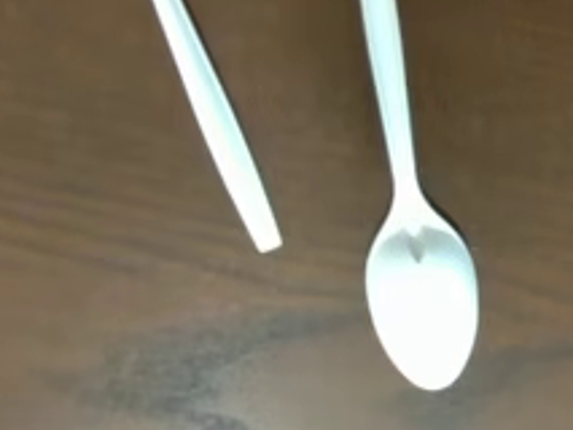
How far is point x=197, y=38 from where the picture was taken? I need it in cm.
30.1 centimetres, roughly.
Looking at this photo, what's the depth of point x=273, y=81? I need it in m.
The camera is 0.301 metres from point x=273, y=81.
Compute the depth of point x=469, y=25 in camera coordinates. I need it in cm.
I'd estimate 29.6 centimetres.
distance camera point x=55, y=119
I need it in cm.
About 30.7 centimetres.
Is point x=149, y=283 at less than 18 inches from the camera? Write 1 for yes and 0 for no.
1
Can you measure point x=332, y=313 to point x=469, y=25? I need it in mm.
Straight line: 110 millimetres.
